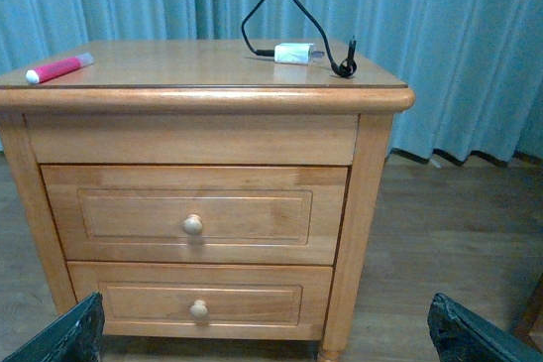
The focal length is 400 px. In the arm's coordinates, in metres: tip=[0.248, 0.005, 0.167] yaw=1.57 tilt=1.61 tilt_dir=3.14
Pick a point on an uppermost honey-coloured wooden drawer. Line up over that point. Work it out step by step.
Uppermost honey-coloured wooden drawer: pixel (63, 139)
Spot straight below the gripper: below the picture
Error right in the picture ≈ -0.201 m
Error up in the picture ≈ 0.370 m
Picture right, in the arm's axes = (cos(yaw), sin(yaw)) = (cos(1.57), sin(1.57)) = (0.001, 1.000)
Picture up, in the arm's axes = (-sin(yaw), cos(yaw)) = (-1.000, 0.001)
Move = error right × picture right + error up × picture up = -0.201 × (0.001, 1.000) + 0.370 × (-1.000, 0.001) = (-0.370, -0.201) m
Goal = tip + move = (0.248, 0.005) + (-0.370, -0.201) = (-0.122, -0.196) m
Distance to move = √((-0.370)² + (-0.201)²) = 0.421 m
Already lined up (within 0.02 m)? 0.421 ≥ 0.02, so no
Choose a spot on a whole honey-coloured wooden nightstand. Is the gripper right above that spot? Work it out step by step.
Whole honey-coloured wooden nightstand: pixel (198, 177)
Spot straight below the gripper: below the picture
Error right in the picture ≈ -0.045 m
Error up in the picture ≈ 0.364 m
Picture right, in the arm's axes = (cos(yaw), sin(yaw)) = (cos(1.57), sin(1.57)) = (0.001, 1.000)
Picture up, in the arm's axes = (-sin(yaw), cos(yaw)) = (-1.000, 0.001)
Move = error right × picture right + error up × picture up = -0.045 × (0.001, 1.000) + 0.364 × (-1.000, 0.001) = (-0.364, -0.045) m
Goal = tip + move = (0.248, 0.005) + (-0.364, -0.045) = (-0.116, -0.040) m
Distance to move = √((-0.364)² + (-0.045)²) = 0.367 m
Lined up (within 0.02 m)? 0.367 ≥ 0.02, so no
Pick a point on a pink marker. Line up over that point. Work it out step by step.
Pink marker: pixel (40, 74)
Spot straight below the gripper: below the picture
Error right in the picture ≈ -0.217 m
Error up in the picture ≈ 0.382 m
Picture right, in the arm's axes = (cos(yaw), sin(yaw)) = (cos(1.57), sin(1.57)) = (0.001, 1.000)
Picture up, in the arm's axes = (-sin(yaw), cos(yaw)) = (-1.000, 0.001)
Move = error right × picture right + error up × picture up = -0.217 × (0.001, 1.000) + 0.382 × (-1.000, 0.001) = (-0.382, -0.217) m
Goal = tip + move = (0.248, 0.005) + (-0.382, -0.217) = (-0.134, -0.212) m
Distance to move = √((-0.382)² + (-0.217)²) = 0.439 m
Already lined up (within 0.02 m)? 0.439 ≥ 0.02, so no
